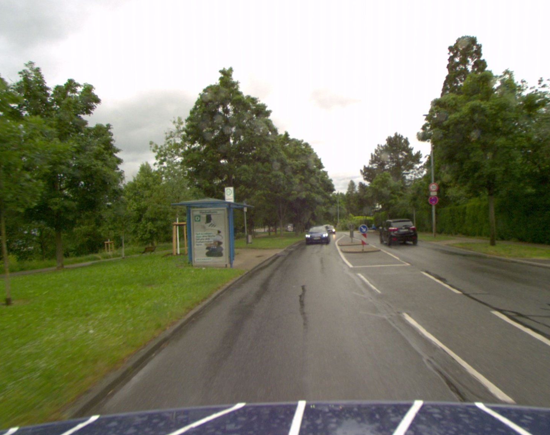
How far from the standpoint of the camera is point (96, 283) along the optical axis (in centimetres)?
1066

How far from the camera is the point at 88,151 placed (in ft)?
63.6

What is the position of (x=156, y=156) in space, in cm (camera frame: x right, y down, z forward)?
(-1092, -568, 3387)

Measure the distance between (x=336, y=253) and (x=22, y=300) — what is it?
13.3m

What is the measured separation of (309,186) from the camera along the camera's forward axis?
3683cm

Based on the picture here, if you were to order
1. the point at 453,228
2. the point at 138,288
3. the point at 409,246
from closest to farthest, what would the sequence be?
the point at 138,288 → the point at 409,246 → the point at 453,228

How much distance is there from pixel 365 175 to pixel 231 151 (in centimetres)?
2713

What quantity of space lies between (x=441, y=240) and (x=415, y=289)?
1597cm

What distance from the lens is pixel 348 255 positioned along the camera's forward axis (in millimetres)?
16700

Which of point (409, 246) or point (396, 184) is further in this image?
point (396, 184)

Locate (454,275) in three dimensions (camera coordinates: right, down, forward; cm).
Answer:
(522, 169, 950)

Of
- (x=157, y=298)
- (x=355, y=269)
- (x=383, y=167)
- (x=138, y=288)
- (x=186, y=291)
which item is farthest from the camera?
(x=383, y=167)

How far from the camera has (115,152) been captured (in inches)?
750

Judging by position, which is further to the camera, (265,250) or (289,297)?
(265,250)

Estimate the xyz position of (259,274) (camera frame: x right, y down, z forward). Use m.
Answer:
(-0.46, 1.96, 11.83)

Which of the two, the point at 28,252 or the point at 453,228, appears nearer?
the point at 453,228

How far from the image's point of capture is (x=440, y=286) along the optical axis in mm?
8033

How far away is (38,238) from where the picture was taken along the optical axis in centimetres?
3064

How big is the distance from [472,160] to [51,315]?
15275mm

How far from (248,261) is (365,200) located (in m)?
34.0

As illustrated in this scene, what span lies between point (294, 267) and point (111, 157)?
10.9 meters

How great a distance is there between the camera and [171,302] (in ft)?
23.9

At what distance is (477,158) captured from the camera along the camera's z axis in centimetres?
1368
